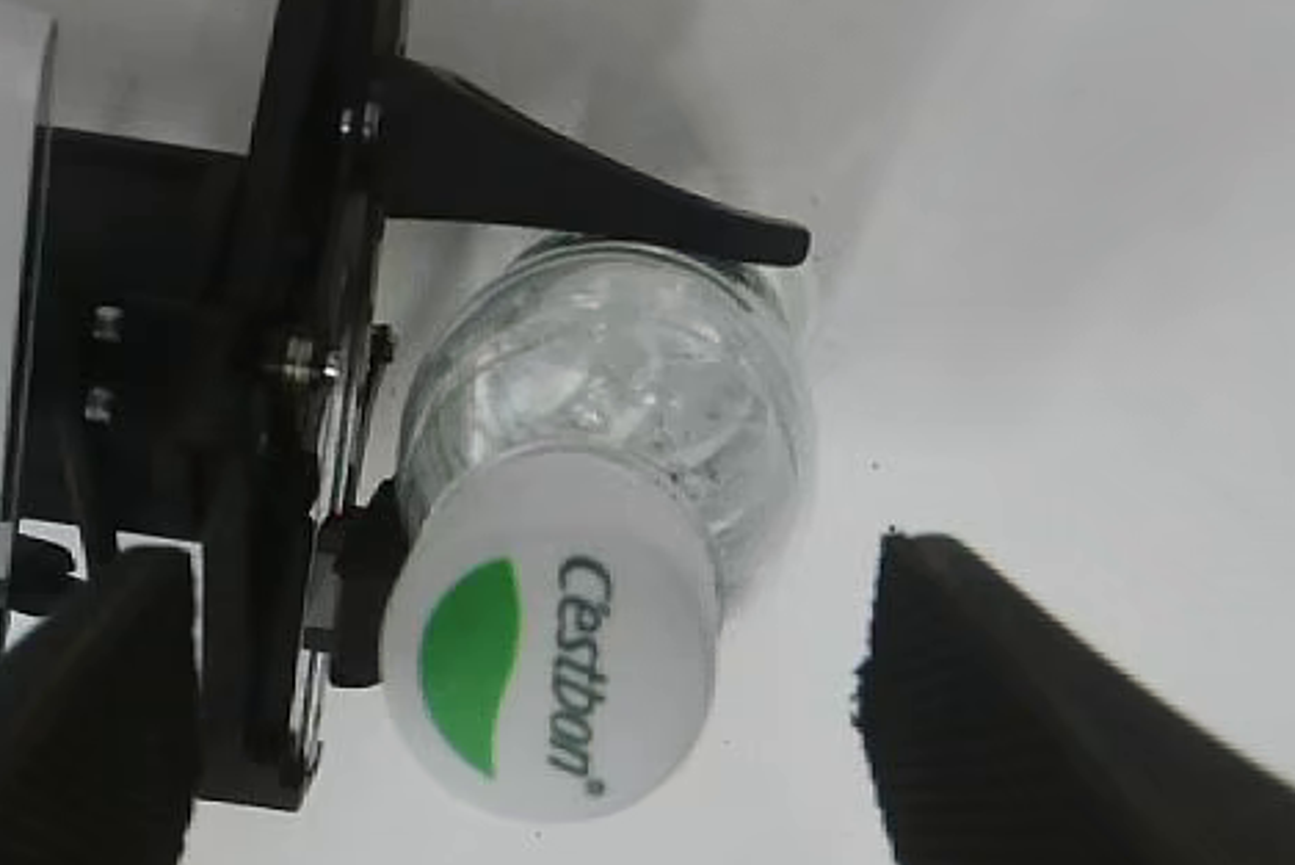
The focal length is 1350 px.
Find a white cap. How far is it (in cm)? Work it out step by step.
Position in the image: (553, 617)
Edge pixels: (533, 820), (568, 451)
Span in the image = sqrt((568 - 533)^2 + (820 - 451)^2) = 371 px
Actual span: about 3.7 cm
Distance = focal length * actual span / span in the image = 1350 * 3.7 / 371 = 13.5 cm
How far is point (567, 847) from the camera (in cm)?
34.6
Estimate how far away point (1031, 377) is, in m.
0.305
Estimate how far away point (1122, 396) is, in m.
0.303
